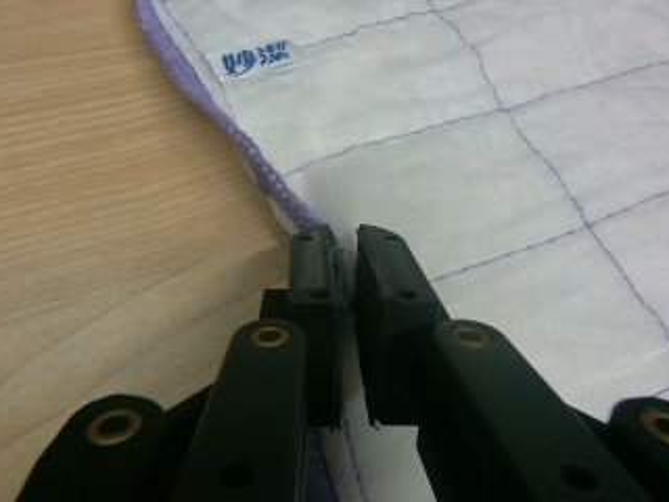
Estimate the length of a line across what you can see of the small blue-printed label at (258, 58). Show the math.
True span ≈ 2.9 cm
Endpoints: (214, 67), (300, 51)
Apparent span = √((300 − 214)² + (67 − 51)²) = 87 px
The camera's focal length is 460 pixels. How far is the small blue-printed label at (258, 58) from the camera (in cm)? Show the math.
Depth = focal length × true span ÷ apparent span = 460 × 2.9 ÷ 87 = 15.3 cm
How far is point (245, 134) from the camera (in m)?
0.122
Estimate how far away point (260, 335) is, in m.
0.073
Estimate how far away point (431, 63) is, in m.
0.154
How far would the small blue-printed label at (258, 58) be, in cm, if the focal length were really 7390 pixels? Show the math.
Depth = focal length × true span ÷ apparent span = 7390 × 2.9 ÷ 87 = 246.3 cm
